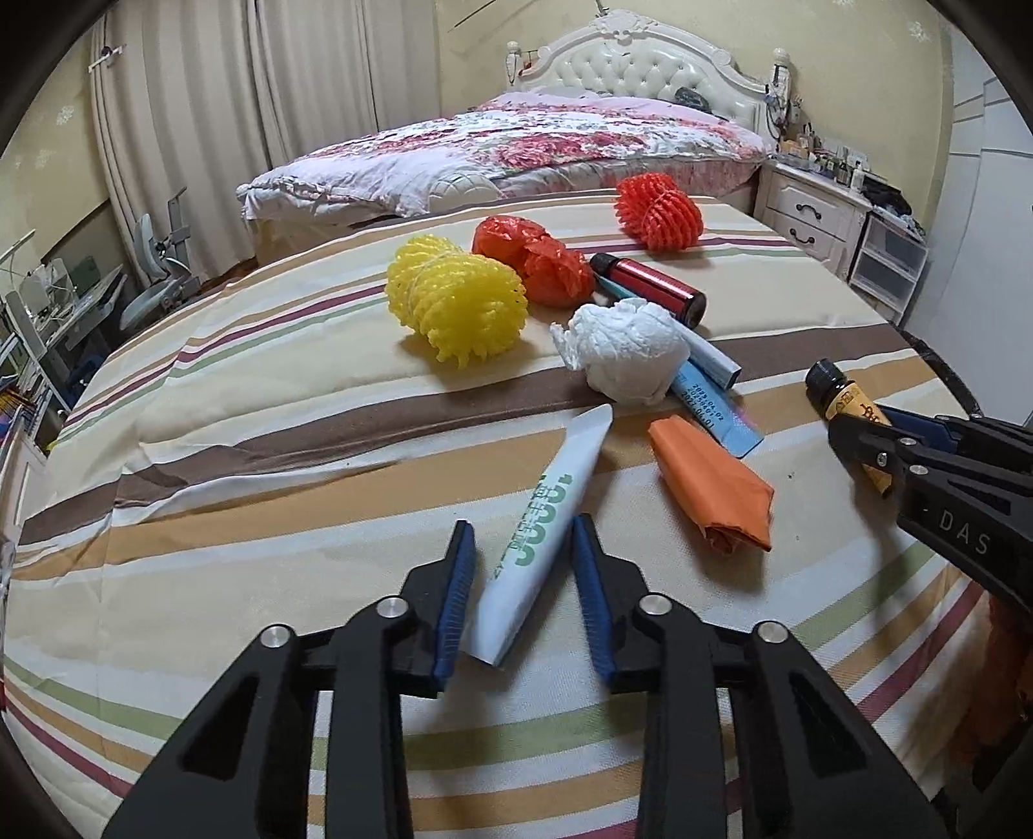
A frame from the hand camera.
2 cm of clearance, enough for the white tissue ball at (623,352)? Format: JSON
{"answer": false}
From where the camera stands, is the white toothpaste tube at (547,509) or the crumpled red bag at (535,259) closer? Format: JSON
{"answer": "white toothpaste tube"}
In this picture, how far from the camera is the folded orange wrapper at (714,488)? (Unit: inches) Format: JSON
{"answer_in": 4.4}
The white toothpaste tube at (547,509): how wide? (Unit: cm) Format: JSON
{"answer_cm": 1.4}
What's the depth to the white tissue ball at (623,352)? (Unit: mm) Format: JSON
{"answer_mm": 137}
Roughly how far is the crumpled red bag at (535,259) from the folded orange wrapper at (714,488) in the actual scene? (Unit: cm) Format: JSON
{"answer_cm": 14.1}
